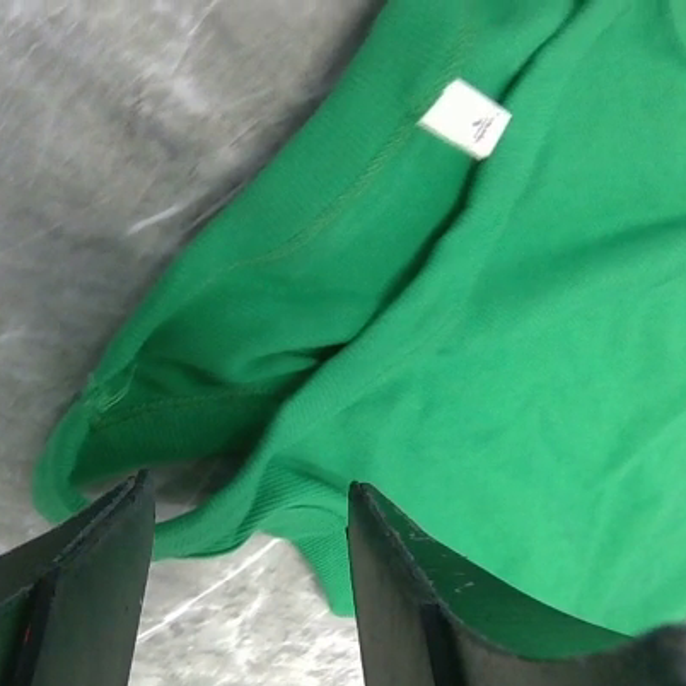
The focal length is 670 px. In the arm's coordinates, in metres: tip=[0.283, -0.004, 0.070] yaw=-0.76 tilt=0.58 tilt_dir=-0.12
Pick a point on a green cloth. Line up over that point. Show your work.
Green cloth: pixel (553, 340)
Spot straight below the gripper: (165, 383)
Offset right in the picture ≈ 0.152 m
Offset up in the picture ≈ -0.016 m, ignoring height (the point only appears above the landing spot because of the viewpoint)
Picture right, in the arm's axes = (cos(yaw), sin(yaw)) = (cos(-0.76), sin(-0.76)) = (0.725, -0.689)
Picture up, in the arm's axes = (-sin(yaw), cos(yaw)) = (0.689, 0.725)
Move = offset right × picture right + offset up × picture up = 0.152 × (0.725, -0.689) + (-0.016) × (0.689, 0.725) = (0.099, -0.116) m
Target = tip + move = (0.283, -0.004) + (0.099, -0.116) = (0.382, -0.120) m
Length of the move = √(0.099² + (-0.116)²) = 0.153 m
Lined up to begin with (within 0.02 m)? 0.153 ≥ 0.02, so no
